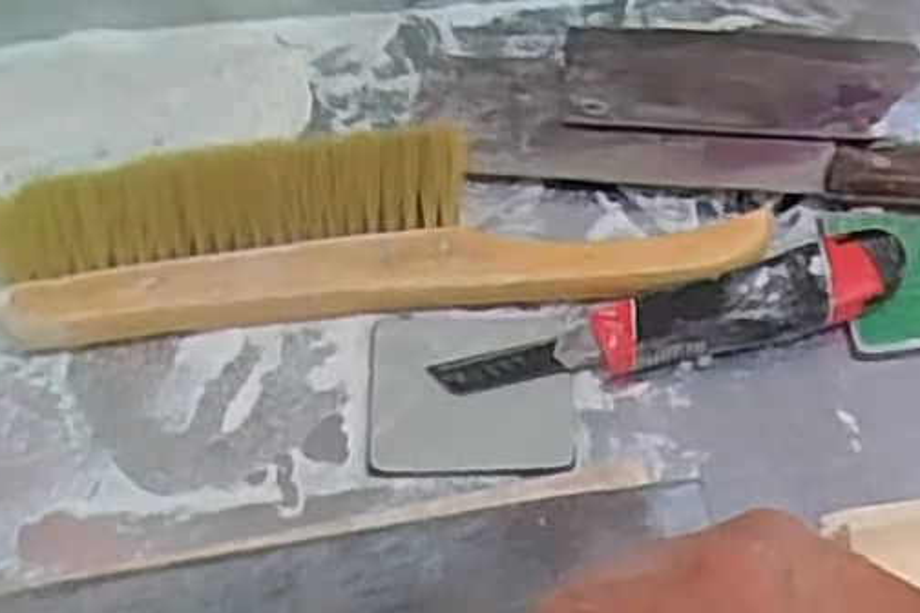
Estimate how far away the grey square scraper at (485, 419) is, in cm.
51.1
